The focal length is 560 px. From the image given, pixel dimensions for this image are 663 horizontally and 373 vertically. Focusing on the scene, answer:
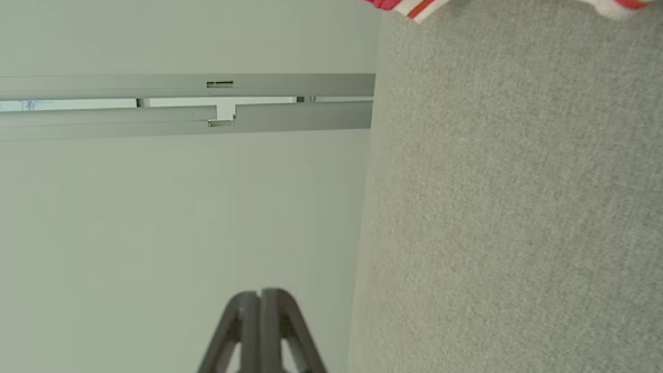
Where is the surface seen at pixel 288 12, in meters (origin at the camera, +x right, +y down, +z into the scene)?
(-0.058, -0.218, 0.734)

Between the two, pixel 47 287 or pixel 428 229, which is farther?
pixel 47 287

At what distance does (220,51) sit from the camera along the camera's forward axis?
0.733m

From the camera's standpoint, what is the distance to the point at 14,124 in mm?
686

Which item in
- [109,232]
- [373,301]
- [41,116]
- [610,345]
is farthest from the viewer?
[109,232]

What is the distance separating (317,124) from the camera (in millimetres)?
793

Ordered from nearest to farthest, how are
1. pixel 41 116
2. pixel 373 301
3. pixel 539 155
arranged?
pixel 539 155, pixel 373 301, pixel 41 116

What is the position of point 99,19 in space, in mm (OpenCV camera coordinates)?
(-289, -209, 683)

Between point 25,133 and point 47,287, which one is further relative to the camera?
point 47,287

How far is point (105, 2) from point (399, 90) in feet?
1.509

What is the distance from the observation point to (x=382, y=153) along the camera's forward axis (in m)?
0.427

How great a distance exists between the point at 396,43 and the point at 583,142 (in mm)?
214

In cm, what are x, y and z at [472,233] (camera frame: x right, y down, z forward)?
(6.7, 2.3, 28.0)

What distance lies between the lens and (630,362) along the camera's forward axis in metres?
0.186

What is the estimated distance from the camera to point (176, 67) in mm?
726

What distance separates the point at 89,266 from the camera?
2.573ft

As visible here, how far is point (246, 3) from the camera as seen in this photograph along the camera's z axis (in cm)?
72.0

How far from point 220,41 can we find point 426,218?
0.488 meters

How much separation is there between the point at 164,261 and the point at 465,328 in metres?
0.616

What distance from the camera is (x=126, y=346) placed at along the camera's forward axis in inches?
33.28

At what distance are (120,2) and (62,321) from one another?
48.4cm

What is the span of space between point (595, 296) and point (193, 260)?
69.0cm

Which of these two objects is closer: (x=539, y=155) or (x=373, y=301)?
(x=539, y=155)
